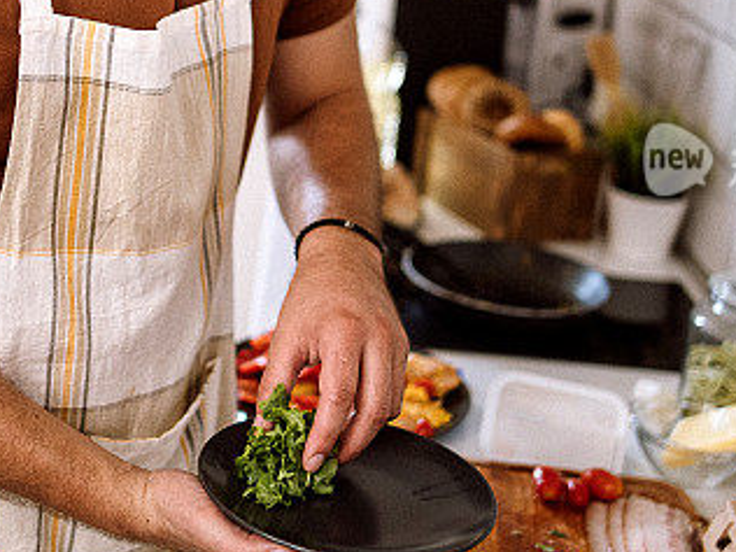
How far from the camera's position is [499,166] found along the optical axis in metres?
2.18

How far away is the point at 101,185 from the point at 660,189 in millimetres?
1246

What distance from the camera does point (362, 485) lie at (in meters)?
1.10

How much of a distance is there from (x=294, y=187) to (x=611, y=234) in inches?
36.8

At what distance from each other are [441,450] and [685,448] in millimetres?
435

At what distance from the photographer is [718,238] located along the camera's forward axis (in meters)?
2.09

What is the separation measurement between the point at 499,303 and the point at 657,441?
372 millimetres

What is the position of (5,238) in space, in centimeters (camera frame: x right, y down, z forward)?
(-31, -3, 110)

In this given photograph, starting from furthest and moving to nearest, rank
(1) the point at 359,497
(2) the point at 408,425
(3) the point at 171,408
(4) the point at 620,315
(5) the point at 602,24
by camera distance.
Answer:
(5) the point at 602,24
(4) the point at 620,315
(2) the point at 408,425
(3) the point at 171,408
(1) the point at 359,497

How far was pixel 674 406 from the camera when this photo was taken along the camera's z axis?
161 cm

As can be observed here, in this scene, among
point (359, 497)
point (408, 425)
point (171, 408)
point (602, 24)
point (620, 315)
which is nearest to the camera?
point (359, 497)

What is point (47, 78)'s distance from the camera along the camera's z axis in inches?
41.4

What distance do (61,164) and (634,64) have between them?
1.69m

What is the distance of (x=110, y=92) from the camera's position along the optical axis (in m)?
1.09

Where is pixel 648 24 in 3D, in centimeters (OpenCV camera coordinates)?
(52, -47, 249)

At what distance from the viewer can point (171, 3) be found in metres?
1.14

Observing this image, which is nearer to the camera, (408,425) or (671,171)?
(408,425)

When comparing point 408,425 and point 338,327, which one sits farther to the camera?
point 408,425

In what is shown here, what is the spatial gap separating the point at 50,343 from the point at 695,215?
1350 mm

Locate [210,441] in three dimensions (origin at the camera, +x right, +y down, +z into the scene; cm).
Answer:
(-13, 14, 109)

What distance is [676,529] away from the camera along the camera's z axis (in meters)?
1.33

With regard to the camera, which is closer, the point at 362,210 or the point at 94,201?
the point at 94,201

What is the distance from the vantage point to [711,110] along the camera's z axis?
2.14 m
